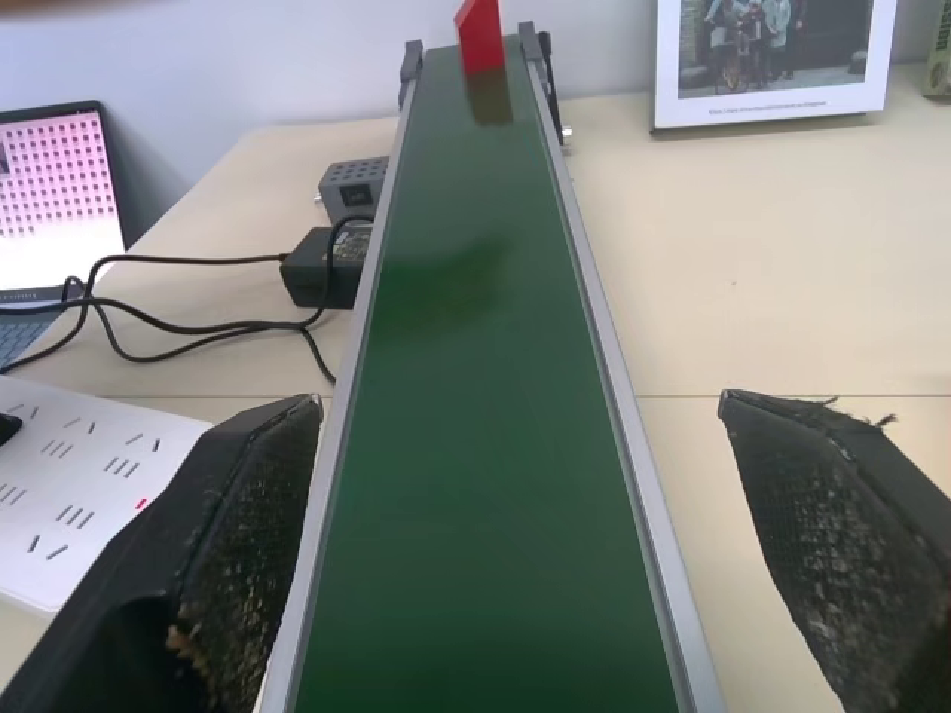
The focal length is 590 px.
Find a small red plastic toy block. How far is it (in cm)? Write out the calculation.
Position in the image: (486, 52)
Endpoints: (459, 39), (501, 33)
Apparent size = √((501 − 459)² + (39 − 33)²) = 42 px
Actual size ≈ 3.5 cm
Distance = focal length × actual size ÷ apparent size = 590 × 3.5 ÷ 42 = 49.2 cm
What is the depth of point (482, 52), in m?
0.476
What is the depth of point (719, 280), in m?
0.331
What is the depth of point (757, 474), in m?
0.090
